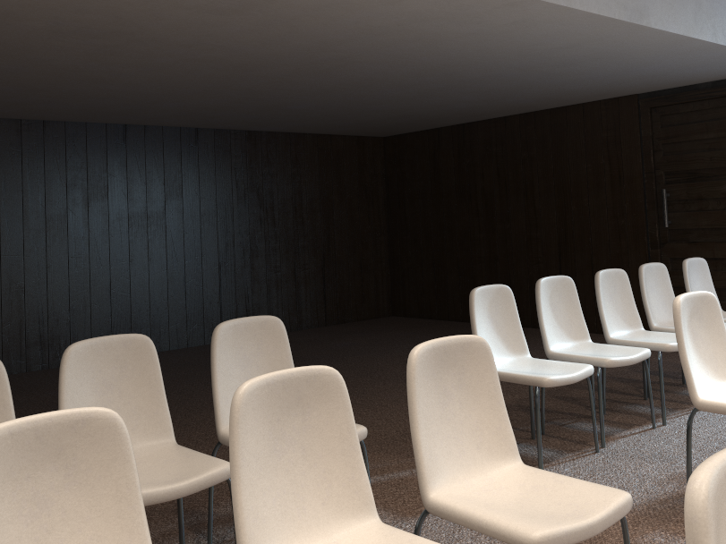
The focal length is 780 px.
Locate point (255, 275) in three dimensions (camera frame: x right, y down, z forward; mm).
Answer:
(-1277, 27, 9422)

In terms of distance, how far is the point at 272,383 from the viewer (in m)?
2.09

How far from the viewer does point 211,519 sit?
326 cm

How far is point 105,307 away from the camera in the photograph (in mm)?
8253

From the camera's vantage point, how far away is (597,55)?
5.76 m

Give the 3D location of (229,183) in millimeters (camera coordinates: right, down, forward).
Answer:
(-1563, -1036, 9154)

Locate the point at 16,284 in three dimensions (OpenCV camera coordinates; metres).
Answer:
(-3.34, 0.11, 7.68)

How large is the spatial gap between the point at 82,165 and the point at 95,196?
338 millimetres

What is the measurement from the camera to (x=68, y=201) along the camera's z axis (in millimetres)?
7959

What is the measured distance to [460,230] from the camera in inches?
384

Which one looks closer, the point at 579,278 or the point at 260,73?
the point at 260,73

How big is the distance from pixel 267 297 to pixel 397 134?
2.85m

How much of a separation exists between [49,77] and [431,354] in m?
4.38

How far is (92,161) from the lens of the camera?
810 centimetres

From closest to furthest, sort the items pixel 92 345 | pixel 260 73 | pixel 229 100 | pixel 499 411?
pixel 499 411 < pixel 92 345 < pixel 260 73 < pixel 229 100

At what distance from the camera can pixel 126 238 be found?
837cm

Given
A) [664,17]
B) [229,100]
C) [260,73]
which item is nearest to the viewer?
[664,17]

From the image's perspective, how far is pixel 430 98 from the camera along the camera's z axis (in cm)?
749

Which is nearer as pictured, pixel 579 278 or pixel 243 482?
pixel 243 482

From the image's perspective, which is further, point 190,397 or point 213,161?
point 213,161

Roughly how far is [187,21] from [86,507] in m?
3.16

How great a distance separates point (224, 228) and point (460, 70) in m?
4.01

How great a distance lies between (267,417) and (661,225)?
6563 mm
